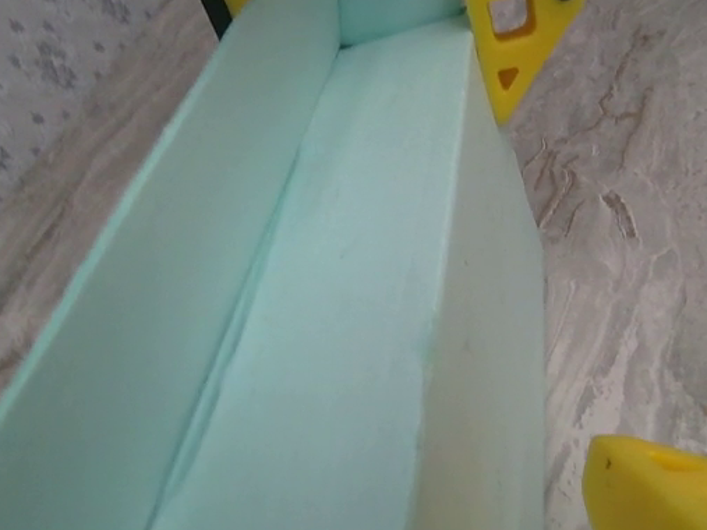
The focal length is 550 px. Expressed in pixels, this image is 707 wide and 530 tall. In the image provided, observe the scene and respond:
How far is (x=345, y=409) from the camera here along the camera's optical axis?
0.076 metres

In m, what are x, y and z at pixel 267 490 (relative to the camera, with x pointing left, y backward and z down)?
(0.011, -0.072, 0.030)

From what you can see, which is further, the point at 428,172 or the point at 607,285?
the point at 607,285

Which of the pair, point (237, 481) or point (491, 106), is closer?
point (237, 481)

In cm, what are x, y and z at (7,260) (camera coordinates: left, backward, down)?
(25.9, -41.0, -0.4)

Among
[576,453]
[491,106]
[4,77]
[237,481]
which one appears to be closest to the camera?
[237,481]

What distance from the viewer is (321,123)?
12.3cm

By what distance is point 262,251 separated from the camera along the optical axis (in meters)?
0.102

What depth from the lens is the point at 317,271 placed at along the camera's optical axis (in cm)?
9.5

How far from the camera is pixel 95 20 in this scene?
59.1 centimetres

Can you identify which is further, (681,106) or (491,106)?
(681,106)

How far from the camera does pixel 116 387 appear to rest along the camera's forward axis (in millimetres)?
69

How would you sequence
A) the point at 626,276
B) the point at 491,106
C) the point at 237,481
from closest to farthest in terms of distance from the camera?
1. the point at 237,481
2. the point at 491,106
3. the point at 626,276

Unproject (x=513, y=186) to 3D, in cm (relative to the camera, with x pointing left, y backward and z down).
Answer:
(-4.6, -15.7, -2.3)

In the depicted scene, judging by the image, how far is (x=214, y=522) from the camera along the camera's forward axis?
0.236ft

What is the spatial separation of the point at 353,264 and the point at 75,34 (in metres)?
0.610

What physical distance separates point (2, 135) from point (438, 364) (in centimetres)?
56.4

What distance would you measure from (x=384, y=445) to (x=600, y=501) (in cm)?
4.1

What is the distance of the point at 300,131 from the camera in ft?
0.392

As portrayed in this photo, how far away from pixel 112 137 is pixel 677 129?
419 mm

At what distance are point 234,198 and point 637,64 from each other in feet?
0.723

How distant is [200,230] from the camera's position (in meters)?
0.086
